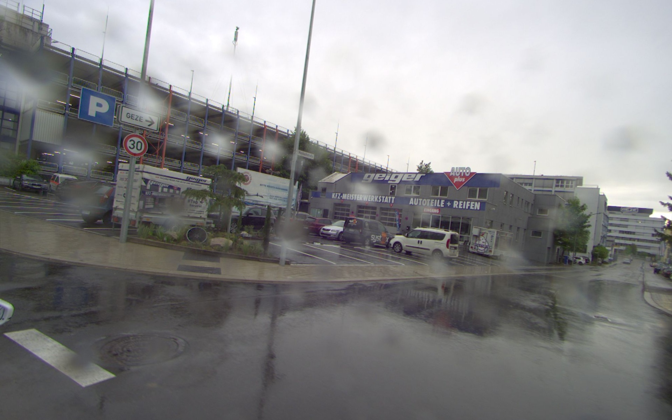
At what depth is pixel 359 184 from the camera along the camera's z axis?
54.3 meters

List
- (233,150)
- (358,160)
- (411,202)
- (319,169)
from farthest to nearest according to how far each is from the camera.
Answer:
1. (358,160)
2. (319,169)
3. (233,150)
4. (411,202)

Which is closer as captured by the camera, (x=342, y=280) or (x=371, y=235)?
(x=342, y=280)

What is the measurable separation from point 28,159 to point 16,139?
5508 mm

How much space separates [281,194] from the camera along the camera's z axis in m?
16.7

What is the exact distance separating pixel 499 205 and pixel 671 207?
18.2 meters

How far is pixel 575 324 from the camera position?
302 inches

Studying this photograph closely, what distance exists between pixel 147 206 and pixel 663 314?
16.3m

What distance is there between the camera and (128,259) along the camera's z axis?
7.61 m

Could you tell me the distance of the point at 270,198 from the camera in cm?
1617

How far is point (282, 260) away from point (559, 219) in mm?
56854

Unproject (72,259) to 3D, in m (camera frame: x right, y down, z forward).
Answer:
(-5.43, 0.78, 7.07)

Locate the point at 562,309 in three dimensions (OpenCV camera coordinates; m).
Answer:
(6.15, 2.36, 9.43)

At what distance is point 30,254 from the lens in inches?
280

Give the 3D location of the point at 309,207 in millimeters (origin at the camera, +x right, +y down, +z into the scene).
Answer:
(-4495, -1806, 55877)

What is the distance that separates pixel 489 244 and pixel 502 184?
10707mm

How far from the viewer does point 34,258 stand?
6940 mm

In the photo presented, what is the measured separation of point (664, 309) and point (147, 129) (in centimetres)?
1780

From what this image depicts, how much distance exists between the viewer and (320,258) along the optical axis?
1292cm

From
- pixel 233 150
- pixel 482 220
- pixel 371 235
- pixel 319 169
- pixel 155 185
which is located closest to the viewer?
pixel 155 185

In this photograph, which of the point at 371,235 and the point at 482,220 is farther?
the point at 482,220

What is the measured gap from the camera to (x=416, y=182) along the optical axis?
4765 cm

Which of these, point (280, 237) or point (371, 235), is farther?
point (371, 235)
